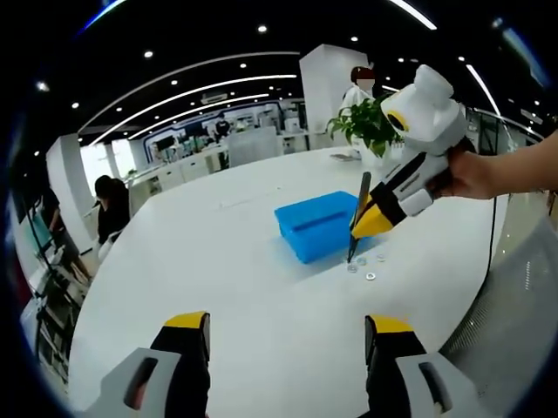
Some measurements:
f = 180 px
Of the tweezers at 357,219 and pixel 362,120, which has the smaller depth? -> tweezers at 357,219
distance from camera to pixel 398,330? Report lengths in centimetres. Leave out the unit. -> 7.5
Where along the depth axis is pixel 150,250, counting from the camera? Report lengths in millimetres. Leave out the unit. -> 400
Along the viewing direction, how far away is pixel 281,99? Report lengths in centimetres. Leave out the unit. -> 442.5
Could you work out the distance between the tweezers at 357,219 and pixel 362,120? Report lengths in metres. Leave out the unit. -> 0.613
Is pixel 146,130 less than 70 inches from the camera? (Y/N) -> N
